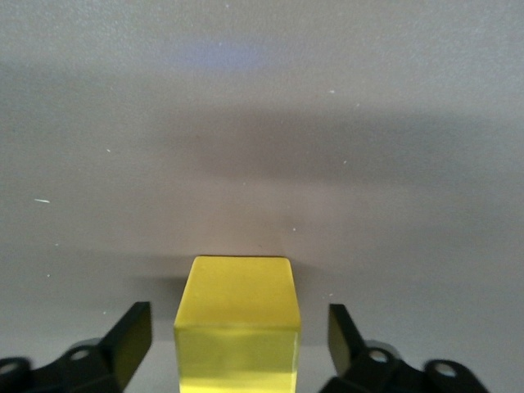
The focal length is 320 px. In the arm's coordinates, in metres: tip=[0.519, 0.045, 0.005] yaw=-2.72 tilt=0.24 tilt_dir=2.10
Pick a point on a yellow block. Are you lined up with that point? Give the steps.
Yellow block: pixel (238, 323)
Spot straight below the gripper: (243, 313)
Offset right in the image ≈ 0.000 m
Offset up in the image ≈ 0.024 m (measured parallel to the ground, though from here the point appears below the landing spot)
Image right, in the arm's axes = (cos(yaw), sin(yaw)) = (cos(-2.72), sin(-2.72)) = (-0.912, -0.409)
Image up, in the arm's axes = (-sin(yaw), cos(yaw)) = (0.409, -0.912)
Move = offset right * image right + offset up * image up = 0.000 * (-0.912, -0.409) + 0.024 * (0.409, -0.912) = (0.010, -0.022) m
New position = tip + move = (0.519, 0.045) + (0.010, -0.022) = (0.529, 0.023) m
Distance to move = sqrt(0.010^2 + (-0.022)^2) = 0.024 m
Lined up (within 0.02 m)? 0.024 >= 0.02, so no
